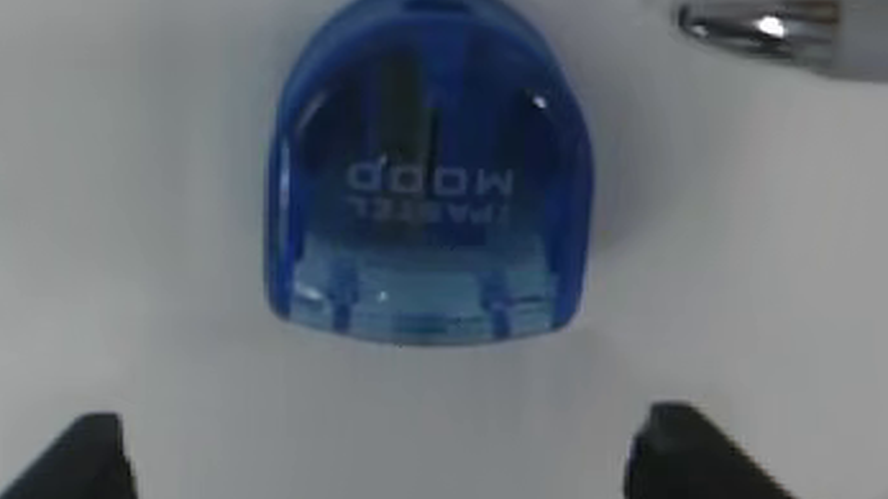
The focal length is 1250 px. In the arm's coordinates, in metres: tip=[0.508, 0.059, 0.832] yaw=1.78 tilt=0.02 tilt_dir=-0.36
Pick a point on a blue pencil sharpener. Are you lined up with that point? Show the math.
Blue pencil sharpener: pixel (433, 182)
Where the gripper would land: (373, 328)
Gap right in the image ≈ 0.006 m
Gap up in the image ≈ 0.017 m
Image right, in the arm's axes = (cos(yaw), sin(yaw)) = (cos(1.78), sin(1.78)) = (-0.208, 0.978)
Image up, in the arm's axes = (-sin(yaw), cos(yaw)) = (-0.978, -0.208)
Move = gap right · image right + gap up · image up = 0.006 · (-0.208, 0.978) + 0.017 · (-0.978, -0.208) = (-0.018, 0.002) m
Goal = tip + move = (0.508, 0.059) + (-0.018, 0.002) = (0.490, 0.061) m
Length of the move = √((-0.018)² + 0.002²) = 0.018 m
Lined up (within 0.02 m)? 0.018 < 0.02, so yes
